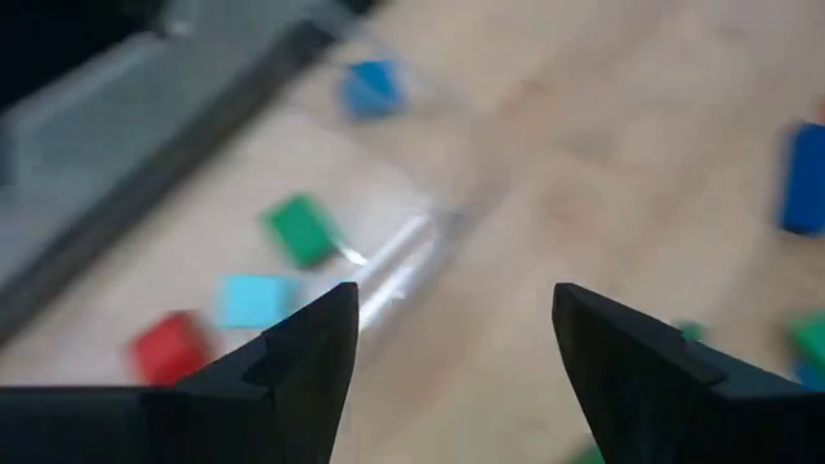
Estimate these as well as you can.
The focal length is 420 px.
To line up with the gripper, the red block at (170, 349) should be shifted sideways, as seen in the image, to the right.
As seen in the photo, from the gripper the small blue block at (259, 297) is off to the left.
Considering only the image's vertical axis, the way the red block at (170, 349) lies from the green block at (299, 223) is down.
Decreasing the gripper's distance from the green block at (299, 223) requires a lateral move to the left.
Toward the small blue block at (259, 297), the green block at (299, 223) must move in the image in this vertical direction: down.
